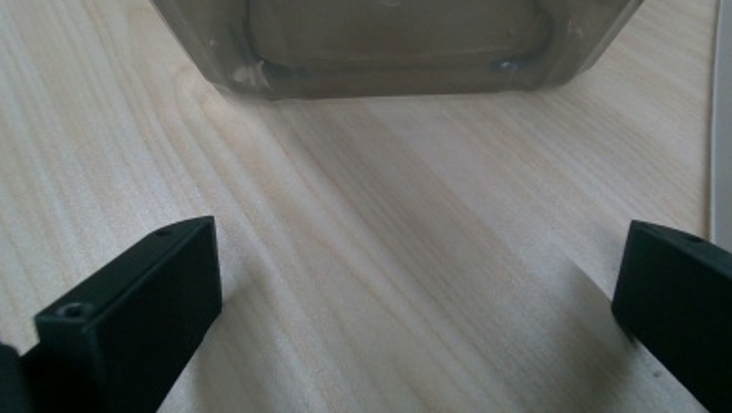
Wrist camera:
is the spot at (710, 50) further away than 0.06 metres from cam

yes

